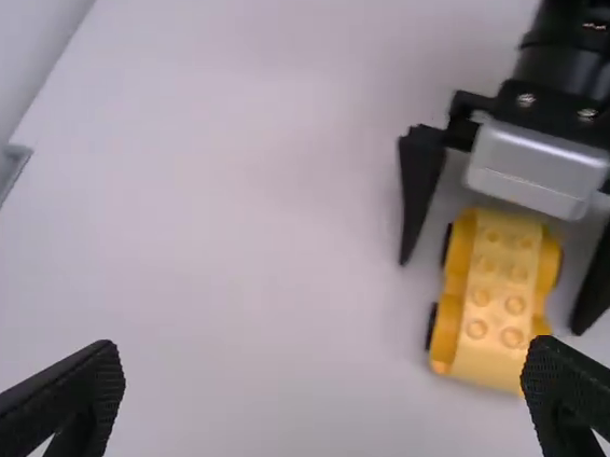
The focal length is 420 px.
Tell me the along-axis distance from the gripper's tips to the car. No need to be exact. 4 inches
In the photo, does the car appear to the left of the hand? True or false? false
